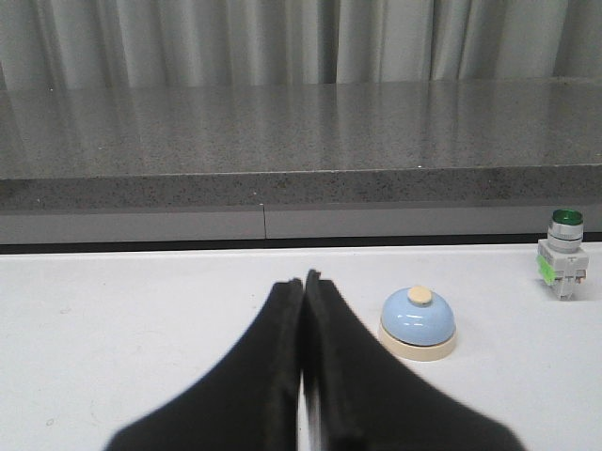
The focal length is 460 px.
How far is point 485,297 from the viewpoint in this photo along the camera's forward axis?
44.5 centimetres

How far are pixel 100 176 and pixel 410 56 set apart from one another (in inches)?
30.53

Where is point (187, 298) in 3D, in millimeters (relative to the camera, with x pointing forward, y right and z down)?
(460, -114, 93)

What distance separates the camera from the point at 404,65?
1061 mm

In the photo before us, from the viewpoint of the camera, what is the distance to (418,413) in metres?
0.063

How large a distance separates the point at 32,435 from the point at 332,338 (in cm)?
32.6

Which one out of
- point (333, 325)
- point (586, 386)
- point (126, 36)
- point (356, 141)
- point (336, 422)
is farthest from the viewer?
point (126, 36)

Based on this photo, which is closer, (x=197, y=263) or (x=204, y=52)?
(x=197, y=263)

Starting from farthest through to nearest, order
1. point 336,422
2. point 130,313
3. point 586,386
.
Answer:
1. point 130,313
2. point 586,386
3. point 336,422

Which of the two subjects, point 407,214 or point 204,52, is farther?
point 204,52

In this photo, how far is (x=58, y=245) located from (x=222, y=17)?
71.4cm

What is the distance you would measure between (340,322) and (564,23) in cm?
120.7

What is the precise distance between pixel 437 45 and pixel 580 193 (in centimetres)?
64.7

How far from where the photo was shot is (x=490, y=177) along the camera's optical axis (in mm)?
502

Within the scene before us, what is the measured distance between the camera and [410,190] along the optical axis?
0.512m

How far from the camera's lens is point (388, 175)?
19.86 inches

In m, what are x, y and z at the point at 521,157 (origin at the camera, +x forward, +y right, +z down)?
(0.525, 0.248, -0.053)

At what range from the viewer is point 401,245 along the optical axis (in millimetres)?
555

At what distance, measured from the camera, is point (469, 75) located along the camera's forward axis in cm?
107.9

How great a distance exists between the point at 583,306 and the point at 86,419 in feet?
1.396

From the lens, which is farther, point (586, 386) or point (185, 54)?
point (185, 54)

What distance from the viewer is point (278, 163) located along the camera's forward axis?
53.9cm

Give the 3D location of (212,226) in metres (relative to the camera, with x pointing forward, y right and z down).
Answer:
(0.546, -0.106, 0.026)
